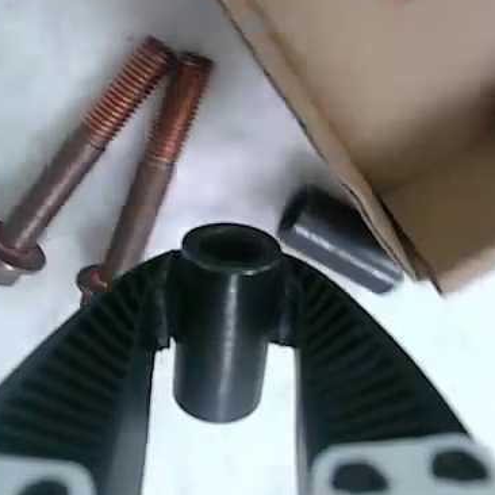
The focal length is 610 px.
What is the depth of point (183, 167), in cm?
16.9
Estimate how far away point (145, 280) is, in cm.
12.1
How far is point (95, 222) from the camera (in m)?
0.174
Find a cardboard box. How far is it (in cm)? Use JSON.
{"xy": [350, 85], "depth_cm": 16.0}
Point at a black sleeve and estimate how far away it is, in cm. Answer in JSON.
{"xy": [227, 340], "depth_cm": 11.8}
